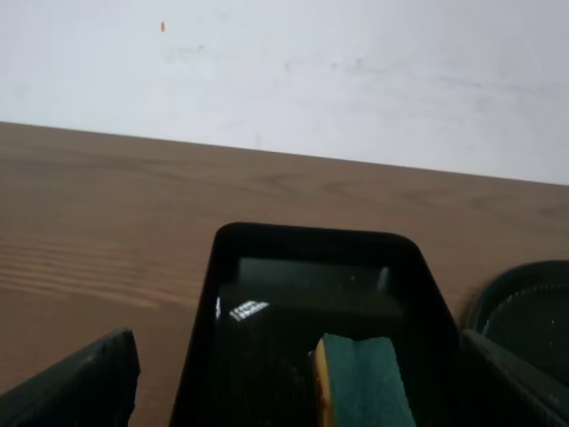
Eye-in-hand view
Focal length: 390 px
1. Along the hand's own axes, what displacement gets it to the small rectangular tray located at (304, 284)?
right: 0.9 cm, down: 14.2 cm, forward: 22.1 cm
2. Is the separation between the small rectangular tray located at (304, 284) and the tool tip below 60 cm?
yes
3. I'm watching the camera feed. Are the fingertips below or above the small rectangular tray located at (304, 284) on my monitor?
below
